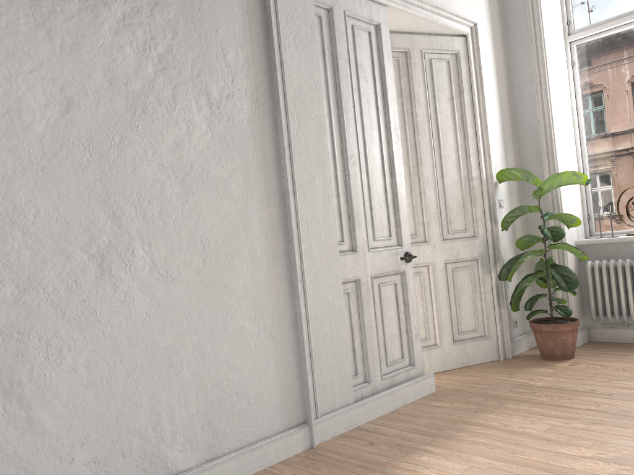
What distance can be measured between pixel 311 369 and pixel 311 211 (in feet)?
3.04

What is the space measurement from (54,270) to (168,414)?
837mm

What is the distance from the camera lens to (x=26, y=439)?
2.12 m

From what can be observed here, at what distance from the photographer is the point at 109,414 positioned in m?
2.35

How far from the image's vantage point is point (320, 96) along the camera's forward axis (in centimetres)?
341

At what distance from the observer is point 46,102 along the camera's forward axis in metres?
2.27

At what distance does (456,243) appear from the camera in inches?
182

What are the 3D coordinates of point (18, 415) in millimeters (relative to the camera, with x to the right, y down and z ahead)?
(-1147, 669, 2113)

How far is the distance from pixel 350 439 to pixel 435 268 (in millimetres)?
1822

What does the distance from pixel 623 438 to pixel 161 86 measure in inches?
114

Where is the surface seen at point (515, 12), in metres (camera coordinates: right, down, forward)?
(1.86, -2.15, 5.14)

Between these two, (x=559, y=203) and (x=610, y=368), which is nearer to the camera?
(x=610, y=368)

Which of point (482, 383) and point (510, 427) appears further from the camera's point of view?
point (482, 383)

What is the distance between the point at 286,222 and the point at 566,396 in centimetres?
215

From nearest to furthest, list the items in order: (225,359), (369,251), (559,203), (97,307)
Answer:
1. (97,307)
2. (225,359)
3. (369,251)
4. (559,203)

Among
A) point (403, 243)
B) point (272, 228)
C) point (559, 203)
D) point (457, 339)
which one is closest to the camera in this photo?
point (272, 228)

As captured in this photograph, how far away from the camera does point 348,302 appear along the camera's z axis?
350cm

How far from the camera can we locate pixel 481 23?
4.92 m

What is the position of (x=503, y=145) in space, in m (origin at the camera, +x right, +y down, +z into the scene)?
(1.71, -0.89, 5.04)

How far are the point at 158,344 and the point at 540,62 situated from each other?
168 inches

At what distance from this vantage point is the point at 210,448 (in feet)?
8.80

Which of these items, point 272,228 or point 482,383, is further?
point 482,383

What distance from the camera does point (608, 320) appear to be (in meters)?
5.00
